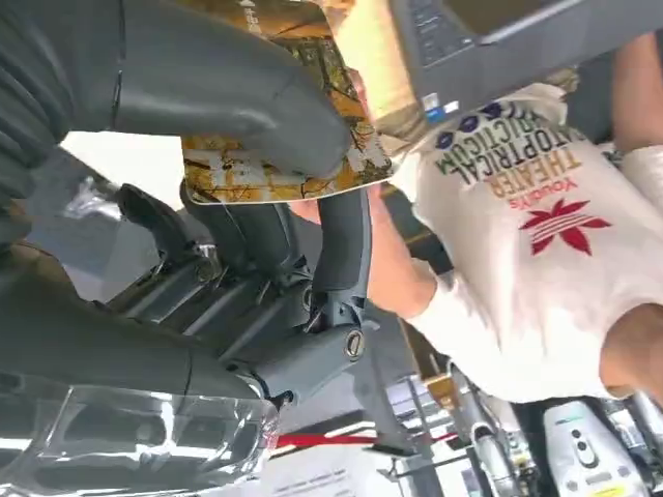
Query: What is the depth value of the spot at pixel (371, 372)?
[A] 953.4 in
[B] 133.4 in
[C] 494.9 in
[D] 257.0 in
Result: B
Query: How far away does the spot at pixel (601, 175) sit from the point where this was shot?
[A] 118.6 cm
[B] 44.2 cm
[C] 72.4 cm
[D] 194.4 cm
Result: C
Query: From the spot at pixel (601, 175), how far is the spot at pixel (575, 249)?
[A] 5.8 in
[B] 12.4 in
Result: A
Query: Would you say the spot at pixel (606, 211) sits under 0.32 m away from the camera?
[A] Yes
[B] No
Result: B
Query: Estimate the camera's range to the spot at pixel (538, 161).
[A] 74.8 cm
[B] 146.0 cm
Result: A
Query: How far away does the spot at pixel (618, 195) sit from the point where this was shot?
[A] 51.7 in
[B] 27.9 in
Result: B
